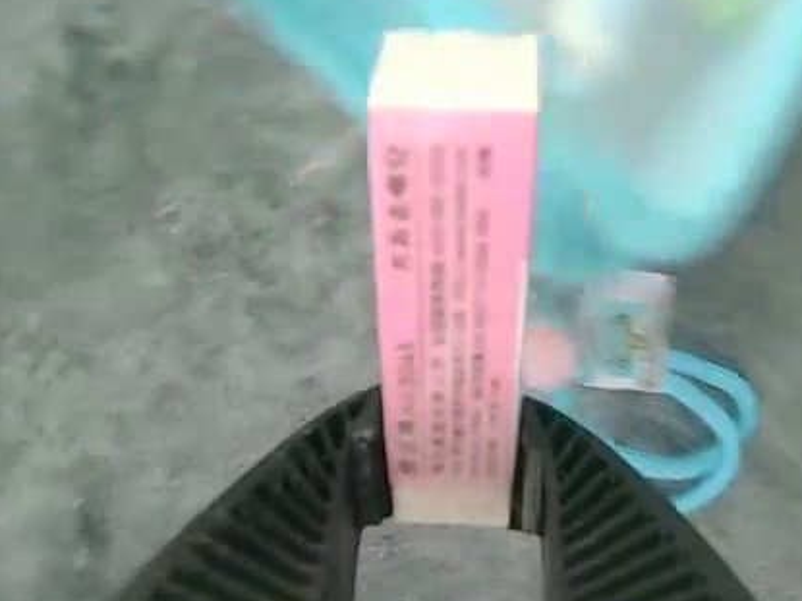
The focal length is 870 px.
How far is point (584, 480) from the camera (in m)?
0.11
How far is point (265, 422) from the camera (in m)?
0.24
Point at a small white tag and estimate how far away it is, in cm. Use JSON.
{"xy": [627, 310], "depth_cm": 23.5}
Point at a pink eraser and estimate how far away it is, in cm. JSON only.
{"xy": [455, 97], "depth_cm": 8.1}
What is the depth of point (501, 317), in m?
0.10
